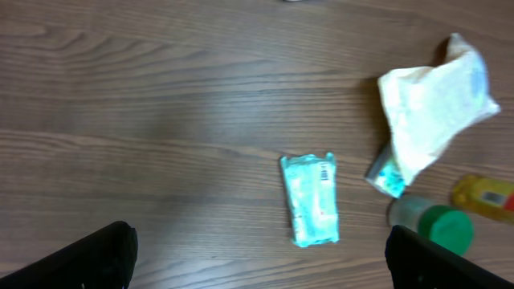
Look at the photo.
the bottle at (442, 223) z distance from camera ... 13 in
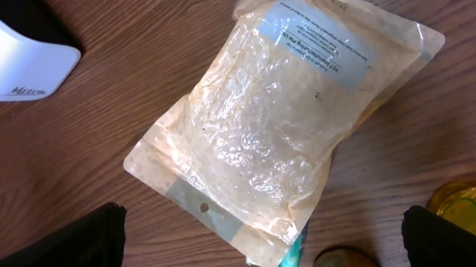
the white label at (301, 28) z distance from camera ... 7 in
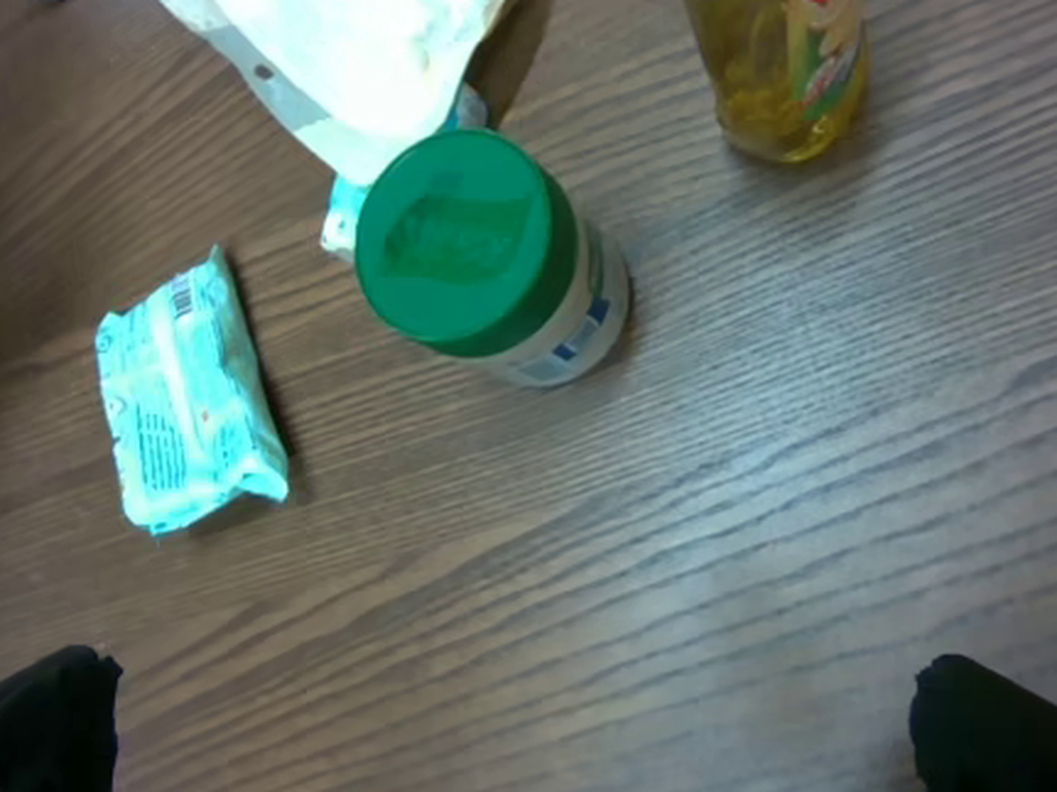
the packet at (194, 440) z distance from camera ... 13 in
